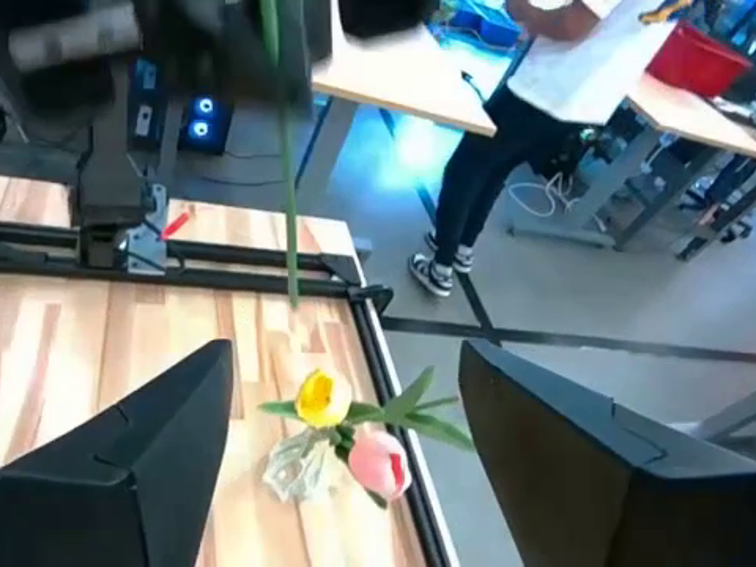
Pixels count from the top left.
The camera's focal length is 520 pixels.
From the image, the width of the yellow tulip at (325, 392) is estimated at 32 mm.
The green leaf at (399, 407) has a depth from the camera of 410 mm.
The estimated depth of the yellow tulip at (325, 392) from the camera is 302 mm.
